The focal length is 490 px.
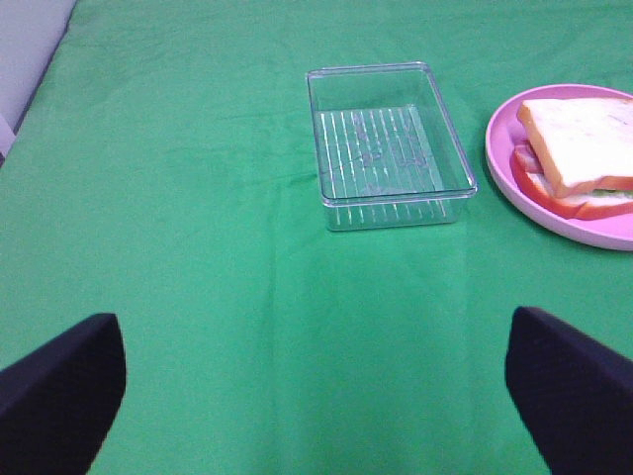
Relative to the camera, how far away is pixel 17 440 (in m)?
0.08

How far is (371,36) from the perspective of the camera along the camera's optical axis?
2.134 feet

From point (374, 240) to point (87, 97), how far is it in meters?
0.38

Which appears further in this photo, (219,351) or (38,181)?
(38,181)

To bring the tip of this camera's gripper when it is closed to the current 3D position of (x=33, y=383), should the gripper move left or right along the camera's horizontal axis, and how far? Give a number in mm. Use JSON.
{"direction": "left", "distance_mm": 48}

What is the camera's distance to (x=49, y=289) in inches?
16.20

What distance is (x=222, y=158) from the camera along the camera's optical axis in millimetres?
508

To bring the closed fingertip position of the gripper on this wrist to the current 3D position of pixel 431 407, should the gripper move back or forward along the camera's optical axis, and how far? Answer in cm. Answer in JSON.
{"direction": "forward", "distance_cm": 22.7}

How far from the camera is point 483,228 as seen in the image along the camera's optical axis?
44.7 centimetres

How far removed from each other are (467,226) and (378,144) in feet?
0.43

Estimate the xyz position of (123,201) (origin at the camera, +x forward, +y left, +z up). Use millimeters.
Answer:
(472, 184, 14)

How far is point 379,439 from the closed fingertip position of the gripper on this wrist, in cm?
25.0

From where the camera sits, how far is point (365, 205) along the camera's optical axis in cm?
41.7

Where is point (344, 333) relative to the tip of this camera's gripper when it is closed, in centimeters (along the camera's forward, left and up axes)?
(26.2, -2.4, -6.1)

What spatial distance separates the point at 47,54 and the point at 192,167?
0.29 meters

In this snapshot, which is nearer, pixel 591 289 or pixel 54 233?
pixel 591 289

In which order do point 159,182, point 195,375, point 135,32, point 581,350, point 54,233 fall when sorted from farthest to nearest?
point 135,32, point 159,182, point 54,233, point 195,375, point 581,350

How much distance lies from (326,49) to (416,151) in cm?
21.1

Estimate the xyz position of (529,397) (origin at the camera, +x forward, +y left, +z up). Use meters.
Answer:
(0.111, -0.049, -0.041)

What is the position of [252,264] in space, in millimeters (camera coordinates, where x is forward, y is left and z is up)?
(425, 54, -43)

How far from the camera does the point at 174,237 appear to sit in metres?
0.45

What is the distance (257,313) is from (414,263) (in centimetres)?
14.1

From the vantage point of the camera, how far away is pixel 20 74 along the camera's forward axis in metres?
0.56

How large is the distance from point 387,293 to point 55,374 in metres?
0.33

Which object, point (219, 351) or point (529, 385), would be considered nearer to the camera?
point (529, 385)

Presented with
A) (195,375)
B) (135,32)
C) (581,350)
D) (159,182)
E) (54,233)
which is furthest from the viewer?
(135,32)

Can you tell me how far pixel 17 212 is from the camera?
0.46m
